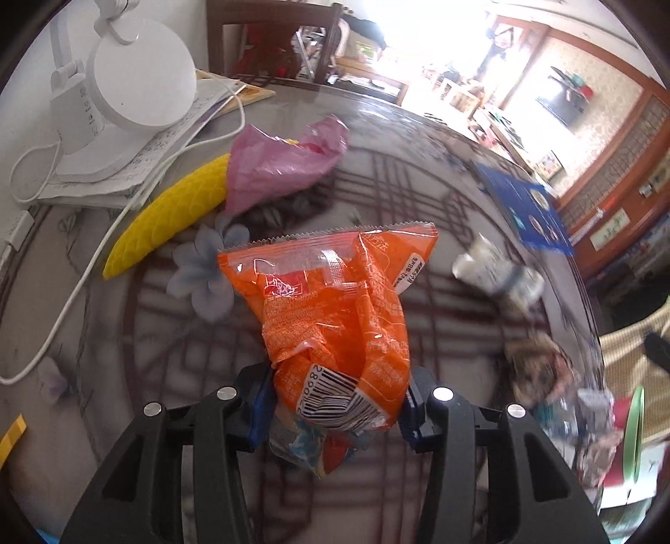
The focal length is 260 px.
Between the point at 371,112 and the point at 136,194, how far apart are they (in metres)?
0.383

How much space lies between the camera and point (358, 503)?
0.118m

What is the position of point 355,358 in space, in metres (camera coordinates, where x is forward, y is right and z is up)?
(0.083, 0.007, -0.026)

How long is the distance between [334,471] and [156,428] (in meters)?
0.116

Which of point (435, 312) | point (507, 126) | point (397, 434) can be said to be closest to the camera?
point (397, 434)

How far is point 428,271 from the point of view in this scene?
223 mm

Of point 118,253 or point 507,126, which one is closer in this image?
point 118,253

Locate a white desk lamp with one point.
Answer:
(125, 84)

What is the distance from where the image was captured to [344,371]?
0.270 feet

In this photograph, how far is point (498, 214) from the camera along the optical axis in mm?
323

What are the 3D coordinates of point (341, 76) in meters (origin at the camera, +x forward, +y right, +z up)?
(1.150, 0.035, 1.204)

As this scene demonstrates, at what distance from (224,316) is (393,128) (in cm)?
38.2

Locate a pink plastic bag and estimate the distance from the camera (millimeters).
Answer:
(280, 163), 182 millimeters

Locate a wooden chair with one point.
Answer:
[272, 37]

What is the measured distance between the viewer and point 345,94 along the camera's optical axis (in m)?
0.400

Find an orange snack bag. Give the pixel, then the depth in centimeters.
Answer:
[335, 309], 9.2 centimeters

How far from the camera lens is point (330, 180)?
0.817ft

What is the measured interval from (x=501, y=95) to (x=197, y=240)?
14.312 ft

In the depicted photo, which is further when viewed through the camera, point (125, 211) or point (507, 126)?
point (507, 126)

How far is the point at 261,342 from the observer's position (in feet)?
0.514

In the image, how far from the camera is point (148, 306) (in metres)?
0.144
